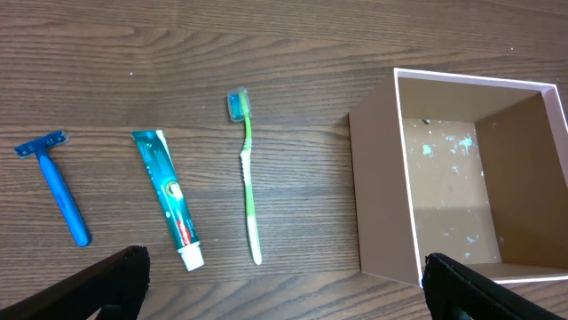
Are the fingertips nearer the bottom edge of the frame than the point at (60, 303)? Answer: no
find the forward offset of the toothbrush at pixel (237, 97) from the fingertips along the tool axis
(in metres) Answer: approximately 0.244 metres
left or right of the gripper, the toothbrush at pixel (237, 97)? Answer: left
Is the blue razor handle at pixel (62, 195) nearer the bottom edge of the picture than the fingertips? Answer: no
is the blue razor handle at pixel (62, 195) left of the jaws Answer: yes
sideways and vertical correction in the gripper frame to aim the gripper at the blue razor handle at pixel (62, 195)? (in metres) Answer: left: 0.199 metres / down: 0.068 metres
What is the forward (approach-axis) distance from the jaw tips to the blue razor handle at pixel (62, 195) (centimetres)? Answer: approximately 14.5 centimetres
